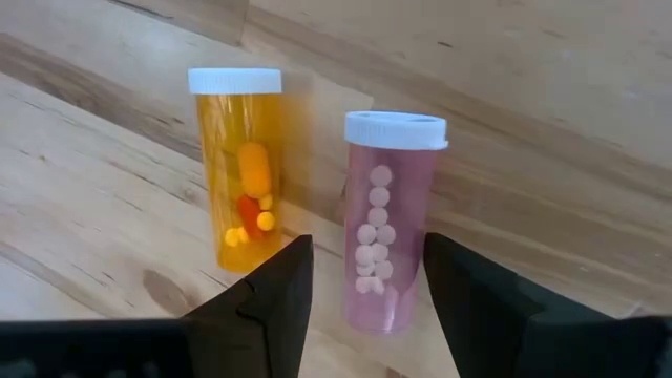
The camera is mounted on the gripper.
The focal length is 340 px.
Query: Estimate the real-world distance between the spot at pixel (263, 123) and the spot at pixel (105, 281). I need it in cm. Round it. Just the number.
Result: 12
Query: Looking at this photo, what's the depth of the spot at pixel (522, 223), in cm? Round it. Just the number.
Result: 10
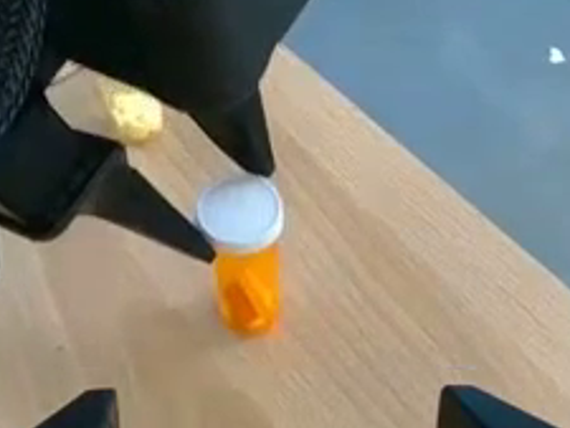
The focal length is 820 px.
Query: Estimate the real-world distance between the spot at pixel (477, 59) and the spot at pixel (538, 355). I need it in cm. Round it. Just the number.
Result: 155
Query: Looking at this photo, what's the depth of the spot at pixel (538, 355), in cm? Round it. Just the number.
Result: 29
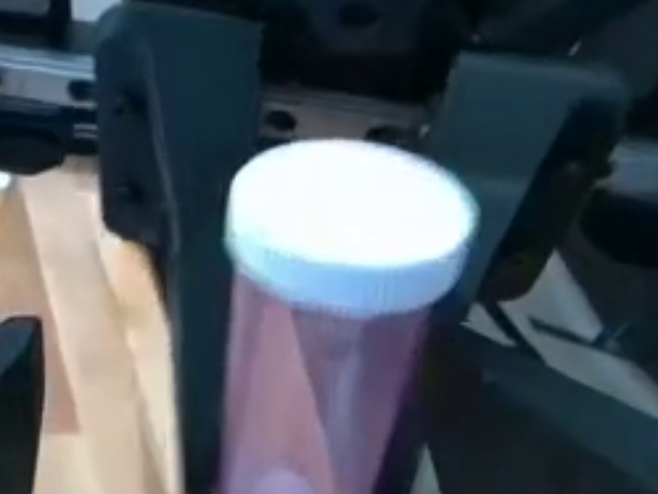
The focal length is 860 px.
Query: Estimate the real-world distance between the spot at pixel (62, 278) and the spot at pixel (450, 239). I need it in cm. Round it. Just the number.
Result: 55
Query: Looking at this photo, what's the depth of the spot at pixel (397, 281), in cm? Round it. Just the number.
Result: 10
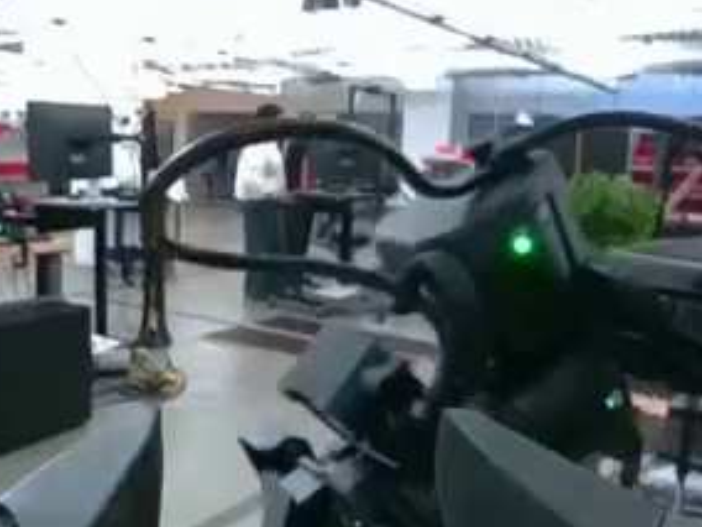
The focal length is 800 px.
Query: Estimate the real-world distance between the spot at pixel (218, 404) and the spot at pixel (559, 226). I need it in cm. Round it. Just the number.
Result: 371
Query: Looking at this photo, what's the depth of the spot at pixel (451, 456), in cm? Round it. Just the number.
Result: 10
